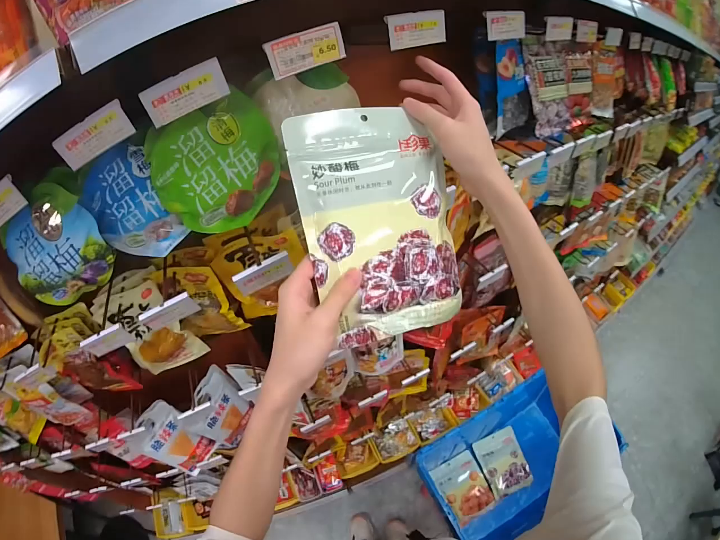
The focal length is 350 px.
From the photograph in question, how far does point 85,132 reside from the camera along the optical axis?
9.15 inches

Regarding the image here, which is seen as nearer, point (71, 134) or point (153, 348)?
point (71, 134)

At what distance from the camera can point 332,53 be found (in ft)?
1.01

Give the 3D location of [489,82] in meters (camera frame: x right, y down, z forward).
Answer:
(0.272, -0.371, 0.587)

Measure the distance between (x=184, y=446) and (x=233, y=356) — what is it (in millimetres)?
299

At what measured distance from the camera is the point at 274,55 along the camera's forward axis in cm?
28.1

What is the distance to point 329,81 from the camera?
15.08 inches

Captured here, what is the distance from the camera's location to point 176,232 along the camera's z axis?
41.1cm

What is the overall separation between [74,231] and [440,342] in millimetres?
817

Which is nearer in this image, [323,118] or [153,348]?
[323,118]

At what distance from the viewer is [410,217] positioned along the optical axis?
343 mm

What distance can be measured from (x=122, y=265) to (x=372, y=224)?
48.1cm

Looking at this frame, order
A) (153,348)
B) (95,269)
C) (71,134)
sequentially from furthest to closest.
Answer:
(153,348) → (95,269) → (71,134)

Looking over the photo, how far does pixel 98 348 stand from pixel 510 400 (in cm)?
104.1

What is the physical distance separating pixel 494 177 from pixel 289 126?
0.21 meters

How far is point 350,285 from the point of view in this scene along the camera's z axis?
0.32 m

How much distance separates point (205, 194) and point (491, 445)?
1.17m

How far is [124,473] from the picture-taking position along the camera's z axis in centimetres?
80.5

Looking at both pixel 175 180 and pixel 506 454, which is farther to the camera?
pixel 506 454

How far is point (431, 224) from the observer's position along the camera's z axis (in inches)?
13.74

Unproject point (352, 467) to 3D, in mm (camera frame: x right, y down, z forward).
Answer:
(-7, 799, 1248)

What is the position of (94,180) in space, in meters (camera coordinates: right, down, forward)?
(-0.322, -0.116, 0.325)

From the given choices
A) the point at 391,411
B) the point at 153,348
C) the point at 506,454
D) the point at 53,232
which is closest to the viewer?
the point at 53,232
